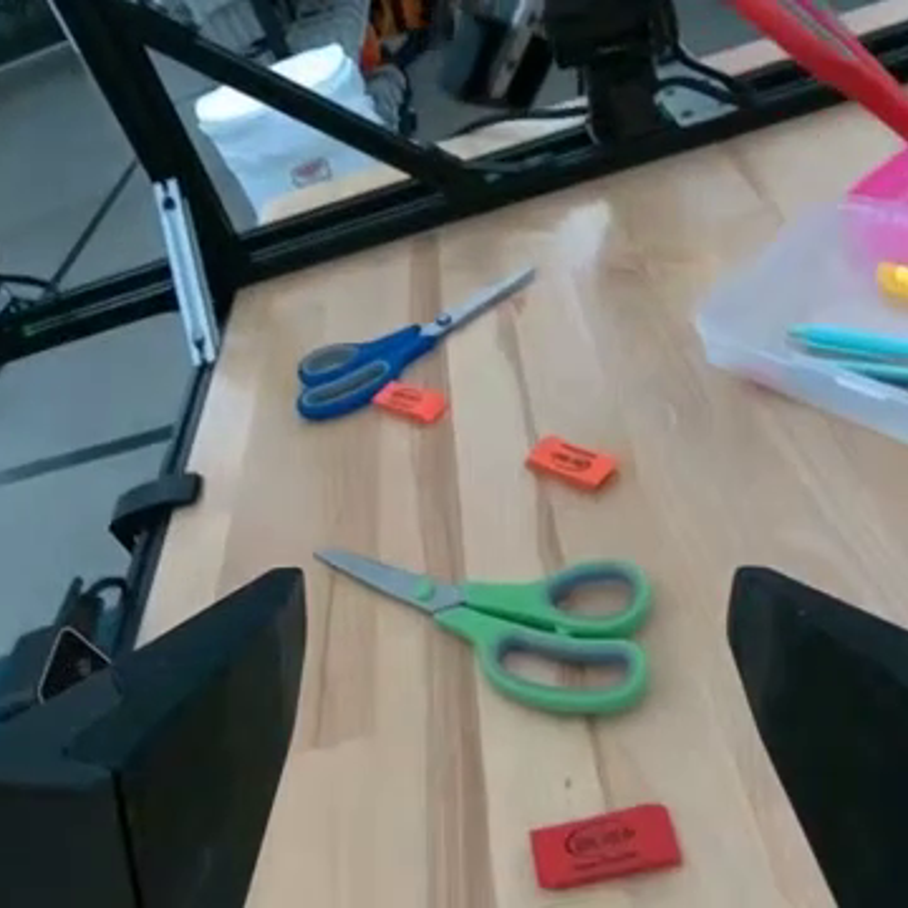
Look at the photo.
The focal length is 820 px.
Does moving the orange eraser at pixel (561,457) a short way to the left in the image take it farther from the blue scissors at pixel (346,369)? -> no
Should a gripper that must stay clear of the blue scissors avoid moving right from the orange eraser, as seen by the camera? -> no
